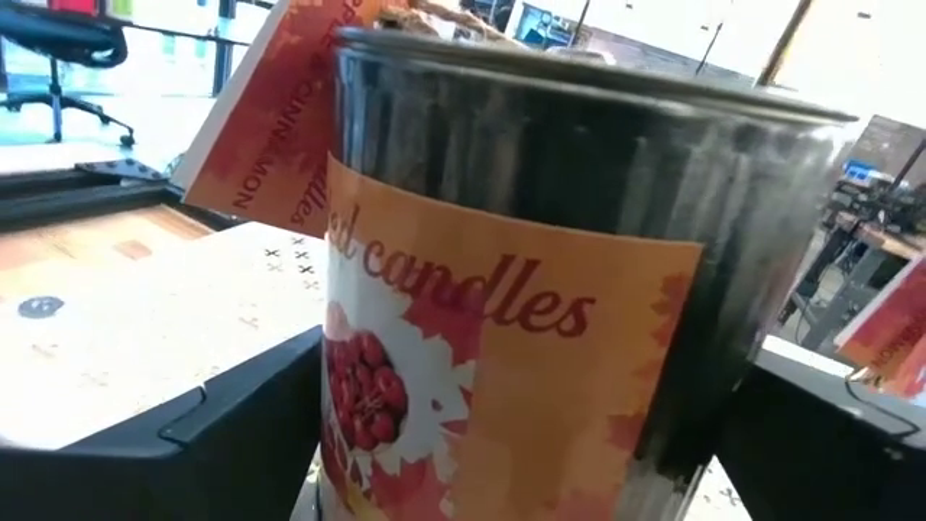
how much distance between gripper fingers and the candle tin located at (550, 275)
approximately 6.1 centimetres
